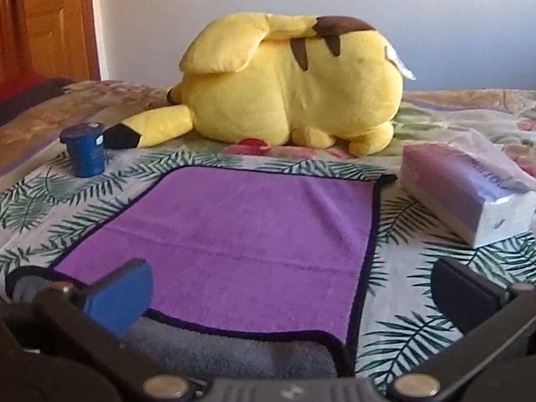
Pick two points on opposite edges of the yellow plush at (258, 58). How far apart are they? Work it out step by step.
True size ~ 21.4 cm
Edges: (257, 138), (260, 13)
Size in the image = sqrt((260 - 257)**2 + (138 - 13)**2) = 125 px
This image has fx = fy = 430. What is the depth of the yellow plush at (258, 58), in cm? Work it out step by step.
Depth = focal length * true size / size in the image = 430 * 21.4 / 125 = 73.6 cm
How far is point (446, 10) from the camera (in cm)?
150.3
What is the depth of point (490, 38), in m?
1.49
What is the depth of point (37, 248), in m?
0.40
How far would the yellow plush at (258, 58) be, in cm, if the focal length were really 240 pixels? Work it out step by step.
Depth = focal length * true size / size in the image = 240 * 21.4 / 125 = 41.1 cm
